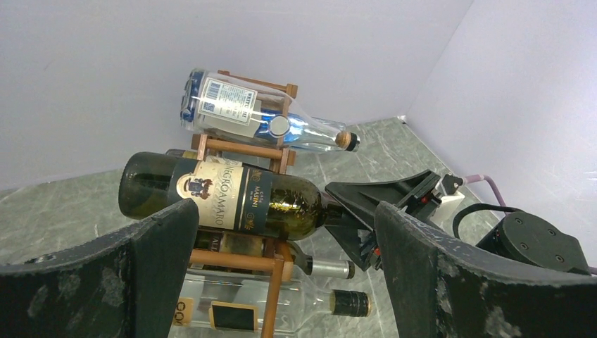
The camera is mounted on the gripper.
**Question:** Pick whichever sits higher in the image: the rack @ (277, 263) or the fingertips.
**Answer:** The fingertips.

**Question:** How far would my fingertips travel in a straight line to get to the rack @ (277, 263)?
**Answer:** 15.4 cm.

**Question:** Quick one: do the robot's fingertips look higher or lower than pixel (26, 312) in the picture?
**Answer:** Higher.

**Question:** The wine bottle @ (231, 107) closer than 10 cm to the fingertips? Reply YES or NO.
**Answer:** NO.

